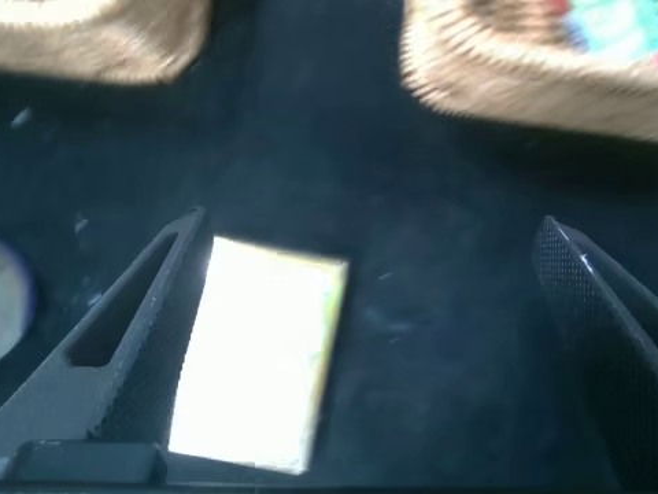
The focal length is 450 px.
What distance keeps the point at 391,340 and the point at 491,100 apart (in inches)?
4.42

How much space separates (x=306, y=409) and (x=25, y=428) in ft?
0.450

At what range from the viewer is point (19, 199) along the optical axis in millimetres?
212

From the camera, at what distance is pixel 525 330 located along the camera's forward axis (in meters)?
0.201

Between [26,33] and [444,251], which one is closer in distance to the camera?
[26,33]

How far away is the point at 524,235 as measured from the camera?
0.198m

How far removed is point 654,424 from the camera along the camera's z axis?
7.7 centimetres

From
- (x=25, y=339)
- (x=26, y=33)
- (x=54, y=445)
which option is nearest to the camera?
(x=54, y=445)

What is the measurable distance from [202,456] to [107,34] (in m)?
0.186

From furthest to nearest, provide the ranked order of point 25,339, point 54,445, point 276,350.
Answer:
point 25,339, point 276,350, point 54,445

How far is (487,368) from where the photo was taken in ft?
0.668

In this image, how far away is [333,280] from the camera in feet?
0.620

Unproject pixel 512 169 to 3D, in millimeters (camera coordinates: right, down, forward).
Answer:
(82, -34, 196)

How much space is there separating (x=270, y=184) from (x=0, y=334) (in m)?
0.135

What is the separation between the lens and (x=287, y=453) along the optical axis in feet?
0.641

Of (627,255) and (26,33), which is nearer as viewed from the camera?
(26,33)

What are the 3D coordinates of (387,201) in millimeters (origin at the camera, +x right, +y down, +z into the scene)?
(26, -21, 201)

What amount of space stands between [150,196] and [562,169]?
188 mm

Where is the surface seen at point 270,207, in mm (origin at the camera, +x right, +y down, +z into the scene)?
(-26, -18, 205)

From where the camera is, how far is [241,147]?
204 mm

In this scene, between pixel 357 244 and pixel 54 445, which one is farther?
pixel 357 244

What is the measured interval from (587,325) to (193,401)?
161 mm

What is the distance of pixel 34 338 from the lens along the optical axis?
0.217 metres
